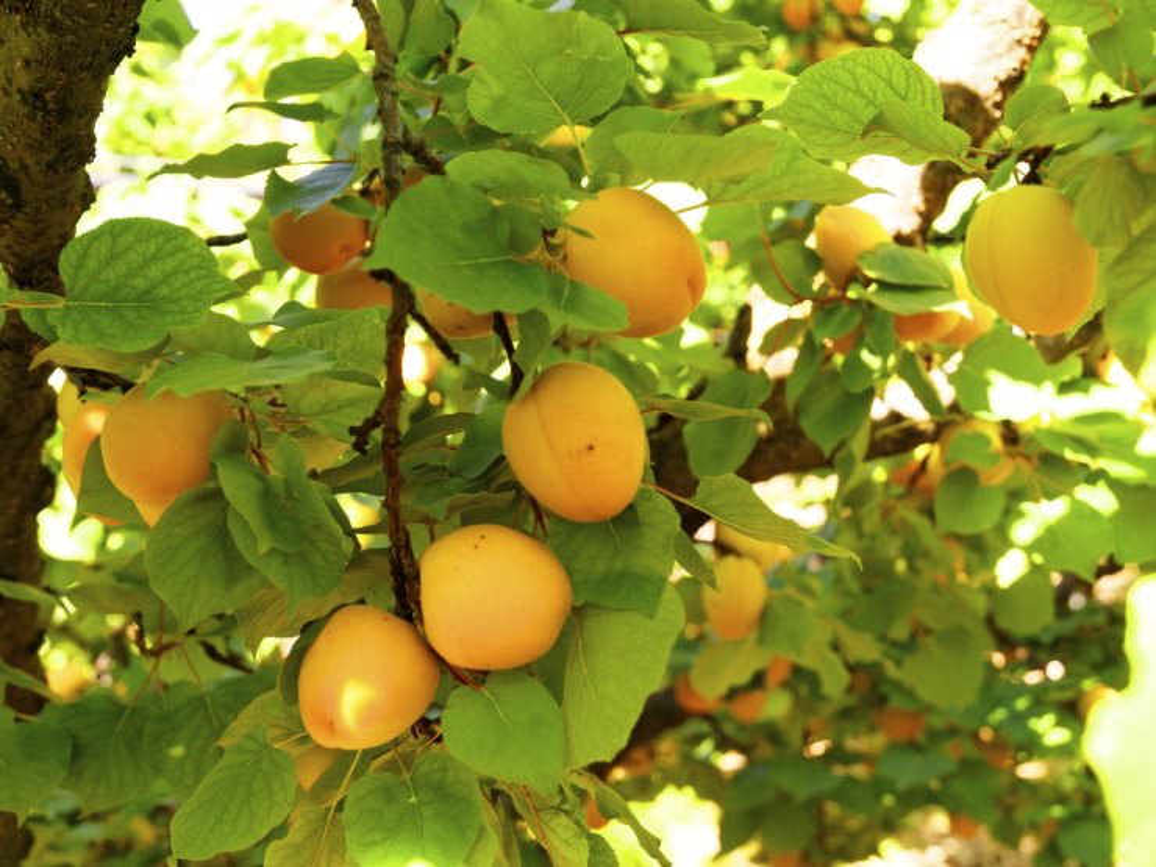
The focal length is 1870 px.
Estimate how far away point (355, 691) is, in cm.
57.9
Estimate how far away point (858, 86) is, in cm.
61.5
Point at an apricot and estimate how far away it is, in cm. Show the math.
Location: (577, 442)
Edge pixels: (550, 367), (603, 519)
Size in pixels = sqrt((603 - 550)^2 + (519 - 367)^2) = 161 px
Actual size ≈ 5.0 cm
Depth = focal length * actual size / size in pixels = 1870 * 5.0 / 161 = 58.1 cm
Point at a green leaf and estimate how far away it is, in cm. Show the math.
Location: (239, 372)
Edge pixels: (149, 381), (336, 360)
Size in pixels = sqrt((336 - 149)^2 + (381 - 360)^2) = 188 px
Actual size ≈ 5.7 cm
Depth = focal length * actual size / size in pixels = 1870 * 5.7 / 188 = 56.7 cm
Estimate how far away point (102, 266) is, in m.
0.59
